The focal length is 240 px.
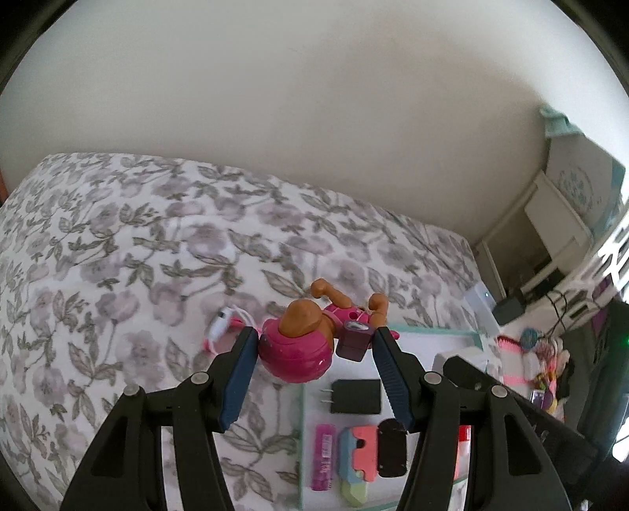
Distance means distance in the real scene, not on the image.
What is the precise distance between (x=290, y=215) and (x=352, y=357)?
311 millimetres

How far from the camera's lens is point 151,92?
0.309m

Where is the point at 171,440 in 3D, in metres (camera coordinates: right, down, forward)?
(-0.147, 0.176, 0.171)

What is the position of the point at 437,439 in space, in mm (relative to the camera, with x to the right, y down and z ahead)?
(32, 43, 44)

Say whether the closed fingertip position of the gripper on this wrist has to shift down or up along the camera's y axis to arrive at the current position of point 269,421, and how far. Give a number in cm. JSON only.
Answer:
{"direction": "down", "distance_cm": 12.5}

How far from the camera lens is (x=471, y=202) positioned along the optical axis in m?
0.488

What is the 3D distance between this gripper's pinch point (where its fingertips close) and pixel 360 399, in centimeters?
14.8

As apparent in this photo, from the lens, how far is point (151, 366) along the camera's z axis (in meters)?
0.208

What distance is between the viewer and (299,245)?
36.0cm

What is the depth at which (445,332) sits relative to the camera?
0.314 meters

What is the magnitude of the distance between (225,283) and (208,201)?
161 millimetres

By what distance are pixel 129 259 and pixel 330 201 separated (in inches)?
13.97

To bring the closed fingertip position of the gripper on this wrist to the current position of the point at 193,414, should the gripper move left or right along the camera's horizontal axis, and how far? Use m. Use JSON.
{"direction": "left", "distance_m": 0.034}

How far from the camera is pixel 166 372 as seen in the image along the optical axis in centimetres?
21.1

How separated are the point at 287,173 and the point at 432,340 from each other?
1.350ft

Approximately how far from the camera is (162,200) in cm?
33.9

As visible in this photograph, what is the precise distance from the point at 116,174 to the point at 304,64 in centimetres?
42.1

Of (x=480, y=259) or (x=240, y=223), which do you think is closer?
(x=240, y=223)

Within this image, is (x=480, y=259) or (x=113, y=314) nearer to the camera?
(x=113, y=314)

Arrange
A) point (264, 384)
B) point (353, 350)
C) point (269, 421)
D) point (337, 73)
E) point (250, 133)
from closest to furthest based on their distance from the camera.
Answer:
point (353, 350) → point (269, 421) → point (264, 384) → point (337, 73) → point (250, 133)

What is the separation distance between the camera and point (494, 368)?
0.328 metres

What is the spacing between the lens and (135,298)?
9.51 inches

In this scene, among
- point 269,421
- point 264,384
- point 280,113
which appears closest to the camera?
point 269,421

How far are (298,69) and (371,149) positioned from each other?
0.213m

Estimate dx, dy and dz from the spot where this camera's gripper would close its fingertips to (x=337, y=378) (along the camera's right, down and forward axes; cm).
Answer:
(2.9, 9.1, 13.0)

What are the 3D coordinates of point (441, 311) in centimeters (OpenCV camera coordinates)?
(21.8, 7.0, 36.7)

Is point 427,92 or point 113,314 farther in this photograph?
point 427,92
